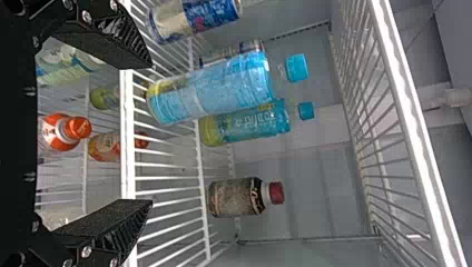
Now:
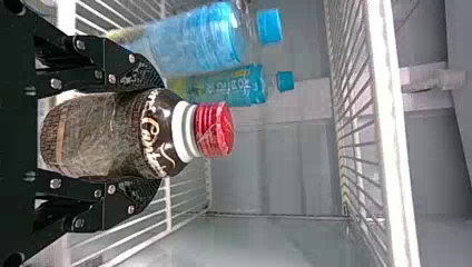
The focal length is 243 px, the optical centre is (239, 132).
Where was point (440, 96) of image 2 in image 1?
[450, 112]
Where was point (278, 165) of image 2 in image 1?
[303, 189]
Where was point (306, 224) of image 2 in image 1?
[339, 245]
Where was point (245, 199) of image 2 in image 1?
[273, 226]
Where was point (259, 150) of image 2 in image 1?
[283, 177]
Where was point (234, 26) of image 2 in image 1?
[267, 69]
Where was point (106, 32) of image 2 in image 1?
[154, 83]
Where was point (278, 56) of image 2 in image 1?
[292, 88]
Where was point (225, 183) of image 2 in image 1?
hidden
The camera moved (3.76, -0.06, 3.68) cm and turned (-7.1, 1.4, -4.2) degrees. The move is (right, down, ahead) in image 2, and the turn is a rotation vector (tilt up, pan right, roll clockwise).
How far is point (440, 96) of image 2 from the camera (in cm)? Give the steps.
Match in image 1: (450, 112)
Lens distortion: small
Corrected for the turn = (450, 112) rotated by (7.1, -1.4, 4.2) degrees = (445, 97)
Parallax in x = 445 - 440 = 5 px, too small to triangulate
Depth by eye ≈ 42.3 cm
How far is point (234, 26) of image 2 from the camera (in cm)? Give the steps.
Match in image 1: (267, 69)
Lens distortion: small
Corrected for the turn = (267, 69) rotated by (7.1, -1.4, 4.2) degrees = (268, 38)
Parallax in x = 268 - 234 = 34 px
Pixels from centre = 268 - 239 = 29 px
Depth = (focal length * move right - pixels from centre * move ahead) / parallax = (243 * 3.76 - 29 * 3.68) / 34 = (913.68 - 106.72) / 34 = 806.96 / 34 = 23.7 cm
